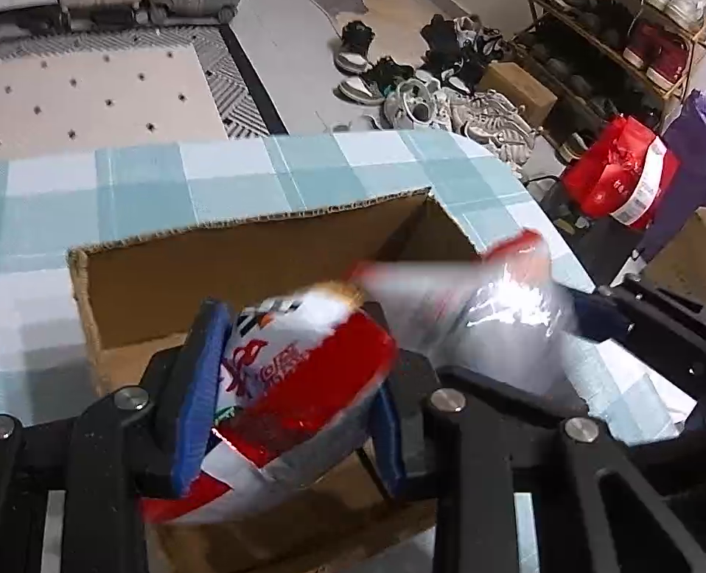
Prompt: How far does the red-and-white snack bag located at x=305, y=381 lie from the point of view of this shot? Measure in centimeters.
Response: 9.5

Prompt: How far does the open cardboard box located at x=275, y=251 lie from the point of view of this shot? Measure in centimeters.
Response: 26.3

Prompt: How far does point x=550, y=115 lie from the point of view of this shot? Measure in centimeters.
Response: 172.9

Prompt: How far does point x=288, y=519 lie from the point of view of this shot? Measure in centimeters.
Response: 26.0

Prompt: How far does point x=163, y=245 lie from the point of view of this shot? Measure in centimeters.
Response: 21.5

